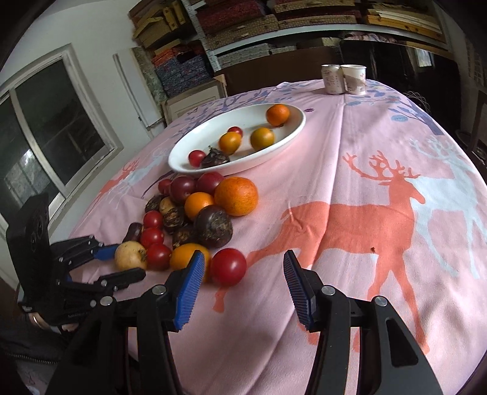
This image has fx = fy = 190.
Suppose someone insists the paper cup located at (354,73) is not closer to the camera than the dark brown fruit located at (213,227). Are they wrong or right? Right.
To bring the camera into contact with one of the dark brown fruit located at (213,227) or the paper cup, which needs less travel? The dark brown fruit.
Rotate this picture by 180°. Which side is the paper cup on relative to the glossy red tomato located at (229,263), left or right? Left.
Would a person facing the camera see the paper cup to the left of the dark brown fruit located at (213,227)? Yes.
